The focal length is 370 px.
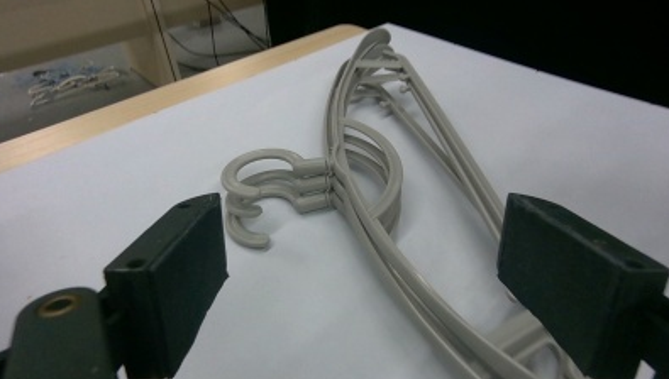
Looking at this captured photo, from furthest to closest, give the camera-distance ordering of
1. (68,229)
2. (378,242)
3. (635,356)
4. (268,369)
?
(68,229), (378,242), (268,369), (635,356)

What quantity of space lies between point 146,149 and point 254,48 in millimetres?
1903

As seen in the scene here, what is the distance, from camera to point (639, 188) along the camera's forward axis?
30.8 centimetres

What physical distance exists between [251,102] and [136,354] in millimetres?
380

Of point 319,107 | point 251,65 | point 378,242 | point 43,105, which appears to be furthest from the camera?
point 43,105

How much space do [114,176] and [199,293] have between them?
29.5cm

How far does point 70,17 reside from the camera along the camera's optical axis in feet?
4.409

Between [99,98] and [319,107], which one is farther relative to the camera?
[99,98]

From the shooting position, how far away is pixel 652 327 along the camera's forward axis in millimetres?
64

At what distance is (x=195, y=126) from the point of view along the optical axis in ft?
1.263

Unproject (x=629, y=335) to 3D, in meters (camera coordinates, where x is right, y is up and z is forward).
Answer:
(0.054, -0.027, 0.067)

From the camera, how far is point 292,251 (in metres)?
0.264

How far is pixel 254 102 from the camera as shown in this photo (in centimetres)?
41.9

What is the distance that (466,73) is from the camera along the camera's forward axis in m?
0.463

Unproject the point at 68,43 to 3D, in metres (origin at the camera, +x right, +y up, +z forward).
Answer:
(-1.019, 0.562, 1.387)

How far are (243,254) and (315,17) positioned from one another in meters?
1.343

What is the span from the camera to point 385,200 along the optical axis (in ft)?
0.879

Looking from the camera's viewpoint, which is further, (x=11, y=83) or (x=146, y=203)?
(x=11, y=83)

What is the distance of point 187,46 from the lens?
6.535 feet

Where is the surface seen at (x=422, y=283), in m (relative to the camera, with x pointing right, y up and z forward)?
(0.050, -0.054, 0.210)

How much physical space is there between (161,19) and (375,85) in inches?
58.12

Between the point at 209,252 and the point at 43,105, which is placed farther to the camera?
the point at 43,105

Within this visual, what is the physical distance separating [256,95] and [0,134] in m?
1.813
